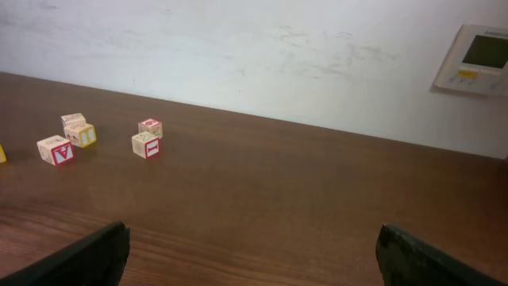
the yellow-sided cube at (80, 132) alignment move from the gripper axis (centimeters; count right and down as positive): [-27, 8]
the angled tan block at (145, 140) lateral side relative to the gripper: left
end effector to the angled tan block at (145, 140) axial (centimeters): 30
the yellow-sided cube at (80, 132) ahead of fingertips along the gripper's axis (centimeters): 30
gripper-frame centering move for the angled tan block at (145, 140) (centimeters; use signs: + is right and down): [-17, 10]
